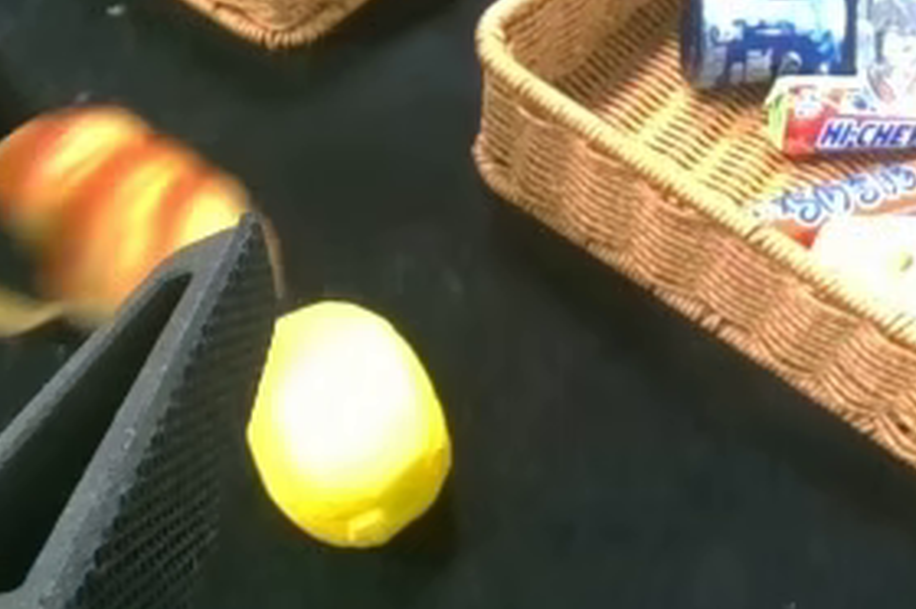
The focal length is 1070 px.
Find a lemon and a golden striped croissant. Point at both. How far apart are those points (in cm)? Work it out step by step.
Lemon: pixel (348, 424), depth ≈ 32.1 cm
Golden striped croissant: pixel (96, 188), depth ≈ 29.8 cm
Difference across the image ≈ 9.5 cm
Depth difference = 32.1 - 29.8 = 2.3 cm
Distance = √(difference across the image² + depth difference²) = √(9.5² + 2.3²) = 9.8 cm
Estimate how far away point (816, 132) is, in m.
0.445
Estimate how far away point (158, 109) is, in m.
0.448
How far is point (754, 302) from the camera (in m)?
0.389
